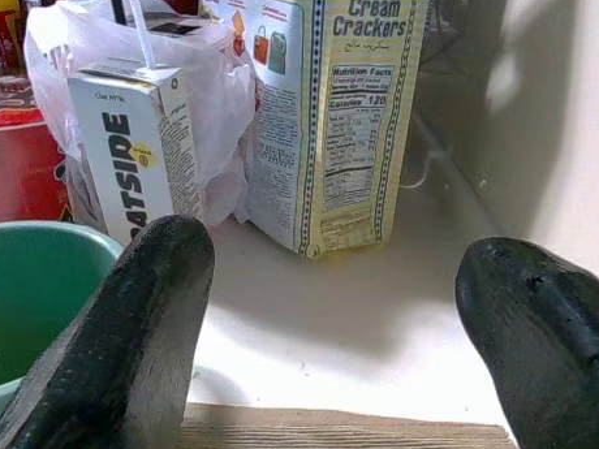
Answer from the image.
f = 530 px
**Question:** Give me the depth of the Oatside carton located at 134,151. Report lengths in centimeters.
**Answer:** Looks like 23.8 cm.

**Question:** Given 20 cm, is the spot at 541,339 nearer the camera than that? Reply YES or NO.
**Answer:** YES

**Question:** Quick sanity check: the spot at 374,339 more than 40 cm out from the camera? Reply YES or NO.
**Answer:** NO

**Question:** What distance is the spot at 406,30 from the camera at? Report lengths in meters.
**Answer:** Estimated at 0.257 m.

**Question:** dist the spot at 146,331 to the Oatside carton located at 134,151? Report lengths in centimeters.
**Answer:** It comes to 18.8 cm.

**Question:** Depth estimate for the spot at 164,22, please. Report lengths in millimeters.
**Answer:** Somewhere near 288 mm.

